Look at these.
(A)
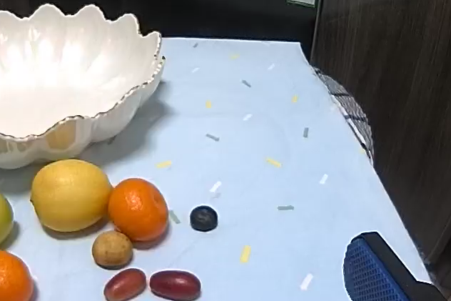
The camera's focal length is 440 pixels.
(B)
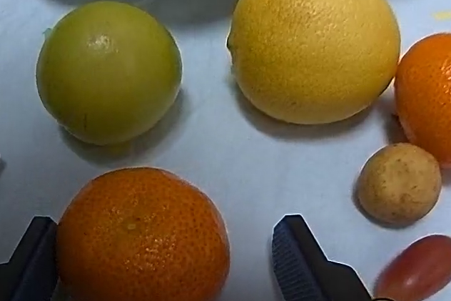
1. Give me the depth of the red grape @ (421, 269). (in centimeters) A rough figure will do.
Approximately 10 cm
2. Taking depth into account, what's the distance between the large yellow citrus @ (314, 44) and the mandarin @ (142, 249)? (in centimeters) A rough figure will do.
Approximately 7 cm
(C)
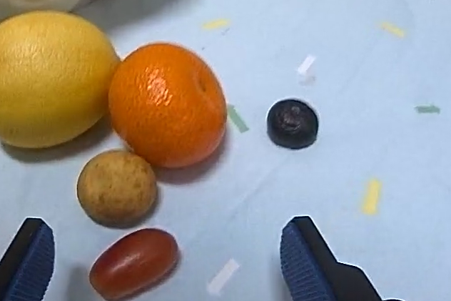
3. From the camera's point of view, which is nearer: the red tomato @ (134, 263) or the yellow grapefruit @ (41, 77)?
The red tomato
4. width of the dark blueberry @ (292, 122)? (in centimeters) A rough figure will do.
Approximately 2 cm
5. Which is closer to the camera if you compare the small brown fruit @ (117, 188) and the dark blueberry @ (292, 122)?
The small brown fruit
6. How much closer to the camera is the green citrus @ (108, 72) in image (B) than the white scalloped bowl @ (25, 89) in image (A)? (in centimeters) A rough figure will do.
37 cm
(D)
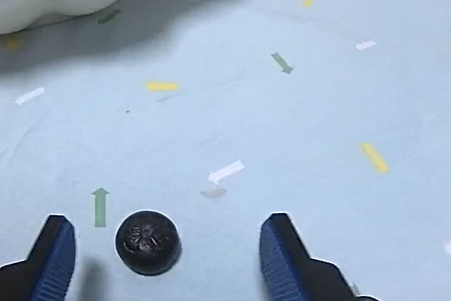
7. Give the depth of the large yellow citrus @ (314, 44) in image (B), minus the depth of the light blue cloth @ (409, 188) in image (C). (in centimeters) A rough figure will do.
-3 cm
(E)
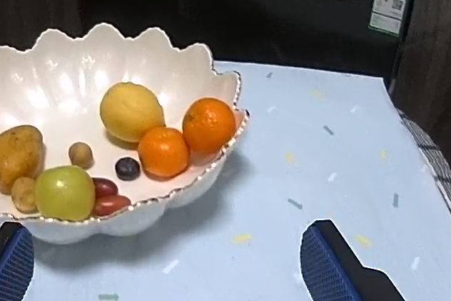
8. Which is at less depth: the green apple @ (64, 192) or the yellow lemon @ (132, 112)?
The green apple
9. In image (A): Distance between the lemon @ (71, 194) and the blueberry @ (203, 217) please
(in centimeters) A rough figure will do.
Approximately 10 cm
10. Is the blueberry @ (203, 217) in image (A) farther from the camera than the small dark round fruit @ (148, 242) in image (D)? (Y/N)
Y
